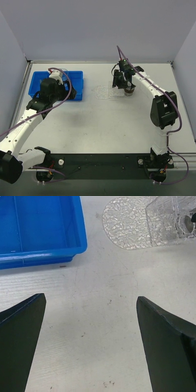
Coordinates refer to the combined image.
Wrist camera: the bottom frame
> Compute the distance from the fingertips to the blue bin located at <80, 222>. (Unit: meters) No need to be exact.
0.17 meters
